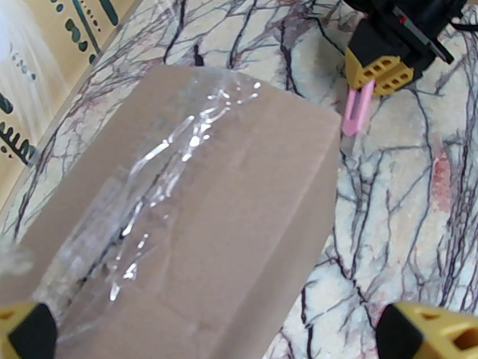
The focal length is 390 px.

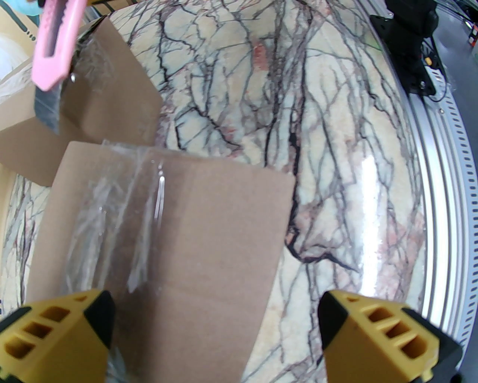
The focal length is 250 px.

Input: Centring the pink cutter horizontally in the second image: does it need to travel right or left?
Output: right
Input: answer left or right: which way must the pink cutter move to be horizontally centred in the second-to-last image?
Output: left
